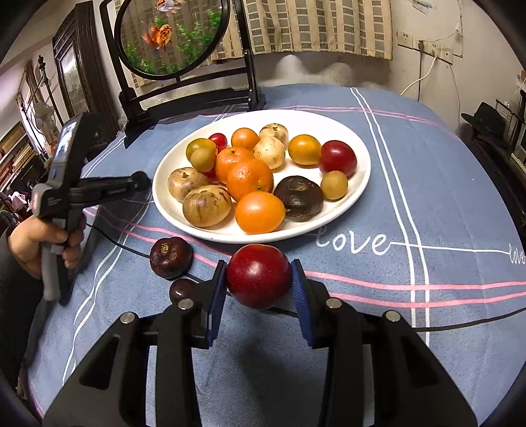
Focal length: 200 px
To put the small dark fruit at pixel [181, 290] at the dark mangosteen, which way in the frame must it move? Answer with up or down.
up

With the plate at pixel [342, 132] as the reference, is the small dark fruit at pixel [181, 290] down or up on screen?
down

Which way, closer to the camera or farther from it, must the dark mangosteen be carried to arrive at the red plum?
closer

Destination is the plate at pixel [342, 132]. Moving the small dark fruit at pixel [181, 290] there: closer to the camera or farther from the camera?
farther

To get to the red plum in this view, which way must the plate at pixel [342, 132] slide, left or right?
left

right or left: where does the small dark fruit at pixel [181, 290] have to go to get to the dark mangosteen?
right

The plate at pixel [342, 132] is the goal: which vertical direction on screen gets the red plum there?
up

